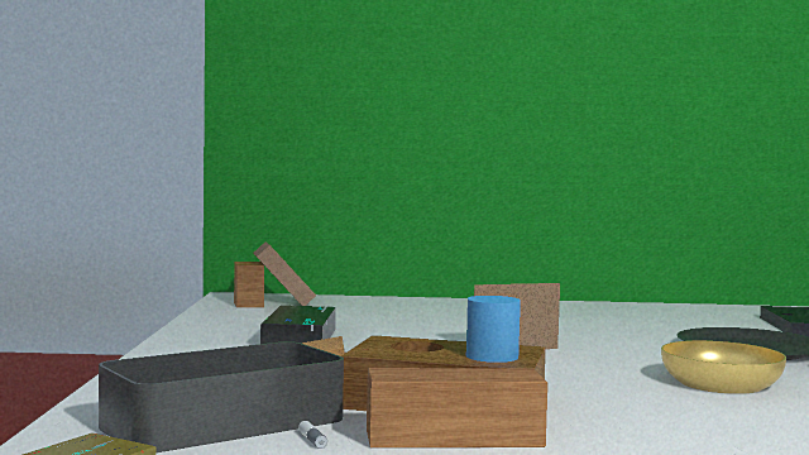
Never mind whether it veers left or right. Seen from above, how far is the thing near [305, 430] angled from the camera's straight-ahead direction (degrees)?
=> 23
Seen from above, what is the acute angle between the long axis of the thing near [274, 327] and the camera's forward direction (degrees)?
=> 2
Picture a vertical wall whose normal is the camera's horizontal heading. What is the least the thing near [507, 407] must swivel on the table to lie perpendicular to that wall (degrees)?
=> 84
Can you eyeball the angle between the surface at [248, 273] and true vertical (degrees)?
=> 0
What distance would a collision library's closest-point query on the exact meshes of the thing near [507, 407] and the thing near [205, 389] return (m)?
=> 0.035
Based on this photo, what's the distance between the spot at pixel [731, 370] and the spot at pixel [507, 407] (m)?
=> 0.291
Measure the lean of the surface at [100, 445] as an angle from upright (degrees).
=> 90
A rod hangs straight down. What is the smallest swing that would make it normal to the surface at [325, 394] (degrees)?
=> 90
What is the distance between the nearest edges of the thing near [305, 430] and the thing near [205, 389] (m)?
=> 0.012
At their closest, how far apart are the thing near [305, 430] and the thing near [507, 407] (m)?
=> 0.032
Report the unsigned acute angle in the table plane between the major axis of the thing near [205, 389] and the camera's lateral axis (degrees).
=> 36
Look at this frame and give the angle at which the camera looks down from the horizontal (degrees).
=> 5
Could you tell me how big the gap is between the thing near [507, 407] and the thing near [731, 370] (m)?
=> 0.223
